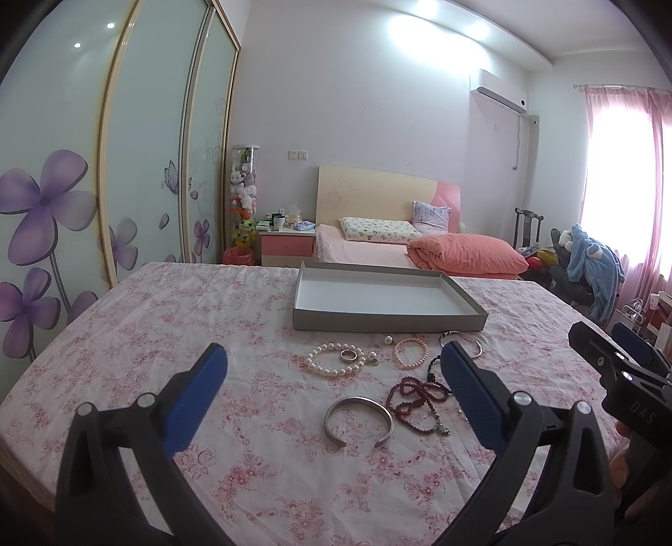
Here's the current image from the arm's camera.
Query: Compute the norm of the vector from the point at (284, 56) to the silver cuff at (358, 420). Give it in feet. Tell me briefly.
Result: I'd say 9.1ft.
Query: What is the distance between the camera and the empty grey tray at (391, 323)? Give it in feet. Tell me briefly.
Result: It's roughly 1.2ft from the lens.
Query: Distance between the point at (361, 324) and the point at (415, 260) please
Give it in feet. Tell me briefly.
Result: 4.6ft or so.
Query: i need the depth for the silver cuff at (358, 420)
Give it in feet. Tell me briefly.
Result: Depth: 0.8ft.
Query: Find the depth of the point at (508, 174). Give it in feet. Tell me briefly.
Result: 8.2ft or so.
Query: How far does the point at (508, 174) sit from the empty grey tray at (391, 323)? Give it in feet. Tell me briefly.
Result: 10.6ft or so.
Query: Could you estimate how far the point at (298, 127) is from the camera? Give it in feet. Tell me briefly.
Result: 6.9ft from the camera.
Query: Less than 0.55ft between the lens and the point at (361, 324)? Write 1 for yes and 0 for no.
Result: 0
